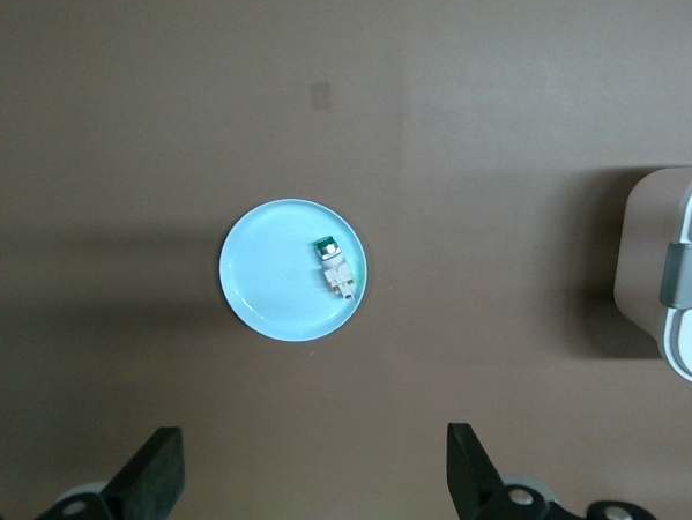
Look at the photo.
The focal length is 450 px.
> Please tell me the depth of the blue plate located at (267, 279) as seen from the camera.
[A] 58 centimeters
[B] 20 centimeters
[C] 41 centimeters
[D] 29 centimeters
A
> Find the depth of the small green-and-white component located at (335, 264).
[A] 232 centimeters
[B] 55 centimeters
[C] 113 centimeters
B
> Would you say the surface at (454, 19) sits under 82 centimeters away from the camera?
[A] Yes
[B] No
A
> How far back from the lens is the surface at (589, 224)?
[A] 109 centimeters
[B] 57 centimeters
B
> Quick one: depth of the surface at (634, 60)?
[A] 27 centimeters
[B] 14 centimeters
[C] 102 centimeters
[D] 53 centimeters
D
> Check whether the distance from the camera to the surface at (481, 133) exceeds 100 centimeters.
[A] No
[B] Yes
A
> Find out if the surface at (416, 150) is farther than 38 centimeters from the camera
[A] No
[B] Yes
B
> What is the distance between the blue plate located at (267, 279) and the small green-and-white component located at (335, 264), measured point to point?
[A] 10 centimeters
[B] 2 centimeters
[C] 3 centimeters
[D] 5 centimeters
A
